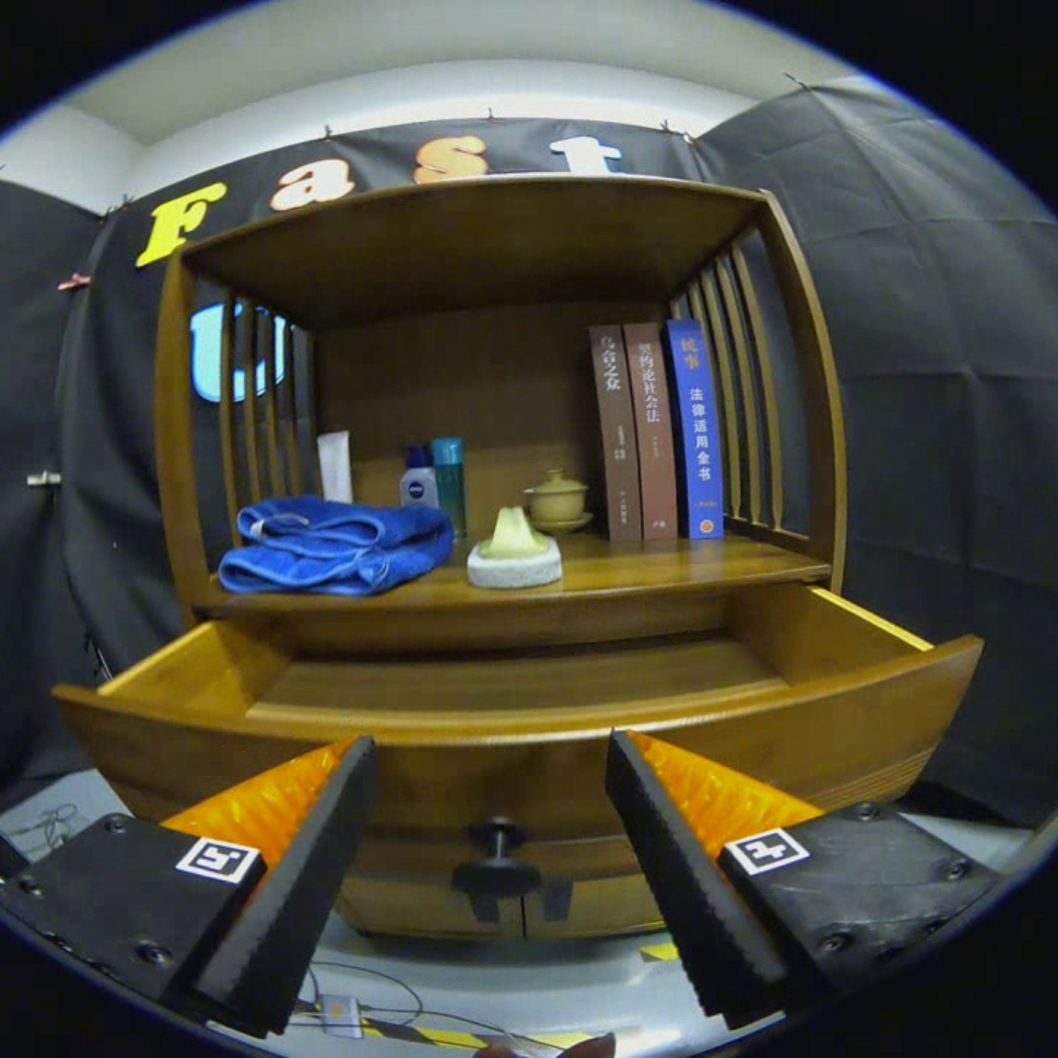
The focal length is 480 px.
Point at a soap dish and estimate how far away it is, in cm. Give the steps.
Position in the image: (529, 570)
Endpoints: (467, 567), (560, 562)
Size in the image = sqrt((560 - 467)^2 + (567 - 562)^2) = 93 px
Actual size ≈ 6.9 cm
Distance = focal length * actual size / size in the image = 480 * 6.9 / 93 = 35.6 cm
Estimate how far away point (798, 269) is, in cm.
26.2
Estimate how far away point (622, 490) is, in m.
0.492
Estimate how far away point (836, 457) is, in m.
0.282
